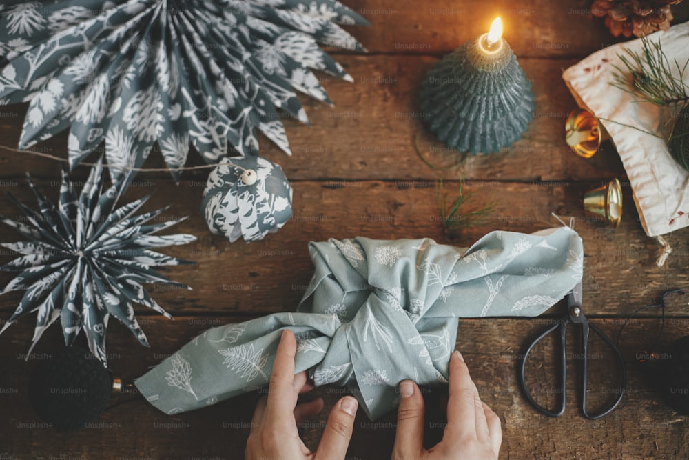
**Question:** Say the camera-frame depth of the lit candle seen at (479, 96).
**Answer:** 43.5 cm

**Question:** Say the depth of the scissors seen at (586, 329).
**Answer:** 44.8 cm

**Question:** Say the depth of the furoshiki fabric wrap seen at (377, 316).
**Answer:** 41.5 cm

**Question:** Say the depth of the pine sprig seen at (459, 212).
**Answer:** 46.9 cm

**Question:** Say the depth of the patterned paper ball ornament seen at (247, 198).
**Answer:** 41.7 cm

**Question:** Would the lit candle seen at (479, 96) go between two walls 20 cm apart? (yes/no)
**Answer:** yes

